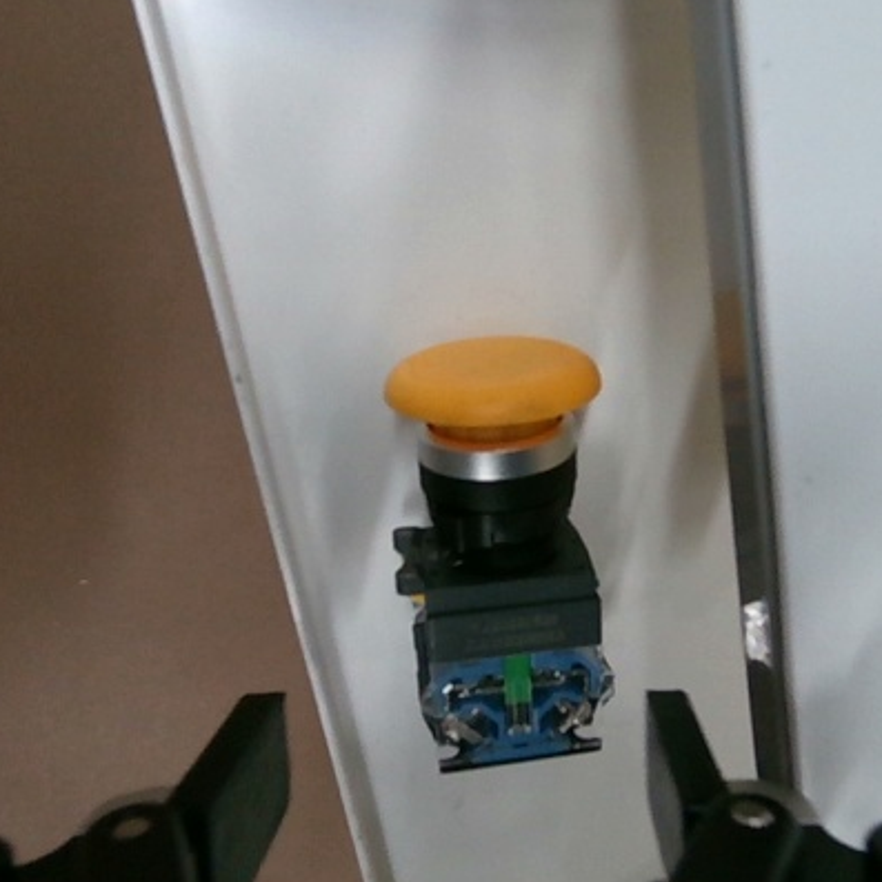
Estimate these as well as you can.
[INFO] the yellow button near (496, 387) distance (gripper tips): 0.070 m
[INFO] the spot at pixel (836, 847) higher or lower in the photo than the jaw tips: lower
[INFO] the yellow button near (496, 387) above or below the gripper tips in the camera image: above
